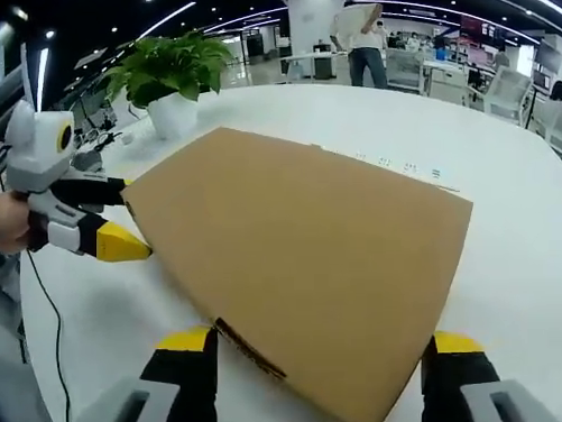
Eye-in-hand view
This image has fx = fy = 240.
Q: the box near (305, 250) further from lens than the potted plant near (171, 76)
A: nope
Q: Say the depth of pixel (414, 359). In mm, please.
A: 67 mm
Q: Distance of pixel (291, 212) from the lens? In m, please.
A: 0.139 m
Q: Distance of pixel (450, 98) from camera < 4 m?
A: yep
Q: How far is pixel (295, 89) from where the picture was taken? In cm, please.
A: 83.0 cm
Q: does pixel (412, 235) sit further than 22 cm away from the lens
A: nope
